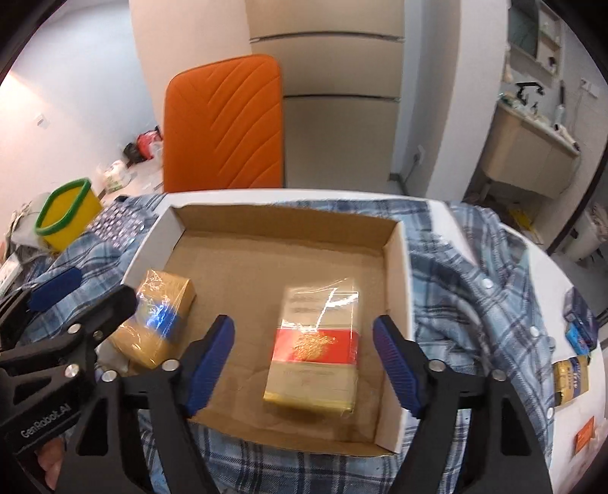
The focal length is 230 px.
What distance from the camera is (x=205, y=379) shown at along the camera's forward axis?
73 mm

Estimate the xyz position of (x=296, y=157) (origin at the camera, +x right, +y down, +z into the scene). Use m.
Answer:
(-0.030, -0.411, 0.906)

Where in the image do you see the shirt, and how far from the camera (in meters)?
(474, 296), 0.158 meters

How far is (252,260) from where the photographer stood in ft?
0.73

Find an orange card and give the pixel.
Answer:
(585, 433)

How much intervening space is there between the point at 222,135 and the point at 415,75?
119.3 centimetres

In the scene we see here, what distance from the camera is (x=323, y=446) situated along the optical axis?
0.358ft

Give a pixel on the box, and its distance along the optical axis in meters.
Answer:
(395, 304), 0.170 meters

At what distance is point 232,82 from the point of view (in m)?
0.35

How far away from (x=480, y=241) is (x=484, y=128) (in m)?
0.94

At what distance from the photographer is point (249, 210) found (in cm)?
21.6

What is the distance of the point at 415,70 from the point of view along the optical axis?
87.0 cm

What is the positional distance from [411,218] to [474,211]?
0.10 m

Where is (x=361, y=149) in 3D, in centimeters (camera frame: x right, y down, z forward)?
(23.1, -42.8, 84.6)

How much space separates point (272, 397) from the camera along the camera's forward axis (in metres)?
0.12

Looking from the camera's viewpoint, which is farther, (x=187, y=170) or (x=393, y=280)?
(x=187, y=170)

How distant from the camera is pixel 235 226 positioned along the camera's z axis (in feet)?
0.77

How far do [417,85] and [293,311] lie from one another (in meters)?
1.41

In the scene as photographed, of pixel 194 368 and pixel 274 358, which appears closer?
pixel 194 368

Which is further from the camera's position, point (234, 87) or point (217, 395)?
point (234, 87)
